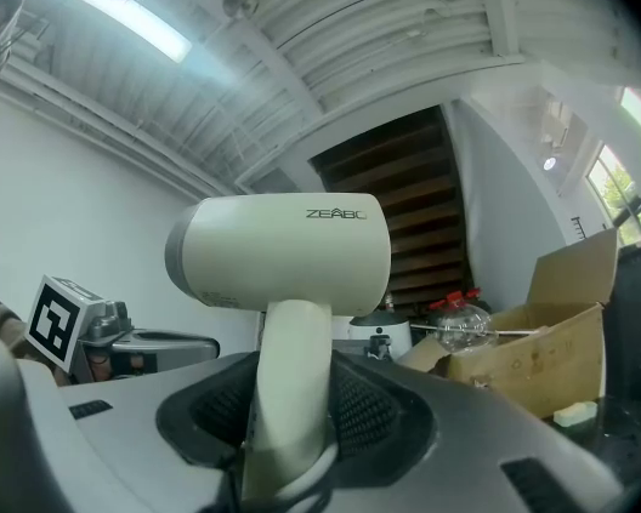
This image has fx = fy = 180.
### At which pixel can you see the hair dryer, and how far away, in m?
[282, 250], 0.1 m

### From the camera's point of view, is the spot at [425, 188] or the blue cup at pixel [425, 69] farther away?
The camera can't see the blue cup from here.

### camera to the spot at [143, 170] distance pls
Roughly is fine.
1.3 m

